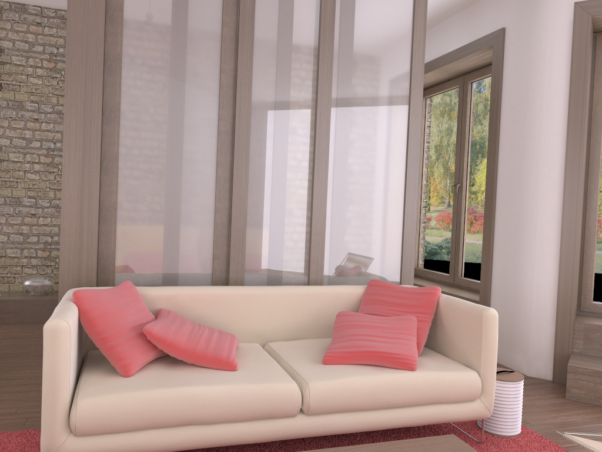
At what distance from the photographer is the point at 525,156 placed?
4.22 metres

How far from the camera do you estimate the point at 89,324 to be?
243cm

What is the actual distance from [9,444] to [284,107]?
2455 millimetres

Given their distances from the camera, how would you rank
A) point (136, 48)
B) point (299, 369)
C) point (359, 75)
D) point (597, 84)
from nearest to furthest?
1. point (299, 369)
2. point (136, 48)
3. point (359, 75)
4. point (597, 84)

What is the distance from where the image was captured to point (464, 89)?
18.2 feet

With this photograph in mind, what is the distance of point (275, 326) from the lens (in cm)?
318

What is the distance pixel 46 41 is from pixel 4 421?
4.13 meters

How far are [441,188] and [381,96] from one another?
8.36 ft

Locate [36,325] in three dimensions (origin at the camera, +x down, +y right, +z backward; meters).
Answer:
(0.97, -2.58, -5.08)

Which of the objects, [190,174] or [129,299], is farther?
[190,174]

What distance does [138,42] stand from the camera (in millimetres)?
3196

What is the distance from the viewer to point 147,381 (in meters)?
2.31

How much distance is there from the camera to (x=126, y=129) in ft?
10.5

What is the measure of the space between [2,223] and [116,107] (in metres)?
3.09

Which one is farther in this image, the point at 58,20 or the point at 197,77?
the point at 58,20

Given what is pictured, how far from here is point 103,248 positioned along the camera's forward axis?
10.4ft

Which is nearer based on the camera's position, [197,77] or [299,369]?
[299,369]

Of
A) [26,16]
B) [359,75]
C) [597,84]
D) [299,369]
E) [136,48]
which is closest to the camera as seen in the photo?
[299,369]

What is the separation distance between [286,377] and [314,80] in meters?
2.00

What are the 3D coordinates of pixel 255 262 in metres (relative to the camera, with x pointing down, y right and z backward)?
(0.24, -0.30, -3.45)

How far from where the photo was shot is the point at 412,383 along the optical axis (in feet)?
8.47

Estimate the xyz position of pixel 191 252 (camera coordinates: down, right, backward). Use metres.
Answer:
(0.17, -0.71, -3.35)

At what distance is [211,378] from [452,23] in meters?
4.40
